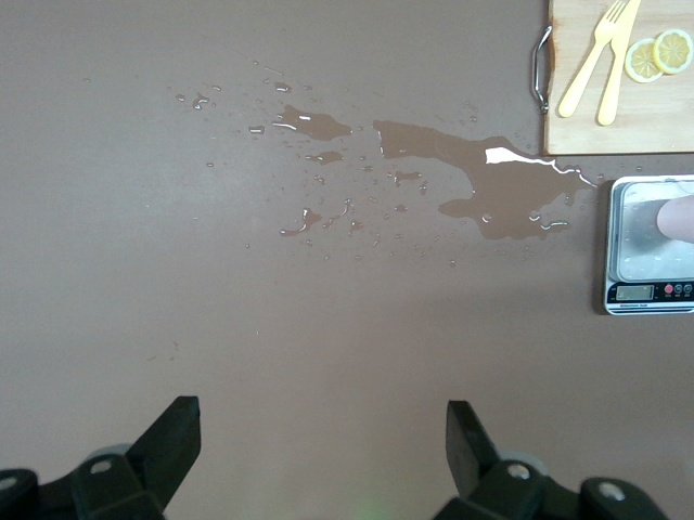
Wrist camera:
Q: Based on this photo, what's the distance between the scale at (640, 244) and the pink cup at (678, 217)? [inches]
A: 2.3 inches
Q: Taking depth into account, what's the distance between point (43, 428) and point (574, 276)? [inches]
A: 33.9 inches
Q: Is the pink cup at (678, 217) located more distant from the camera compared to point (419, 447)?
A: nope
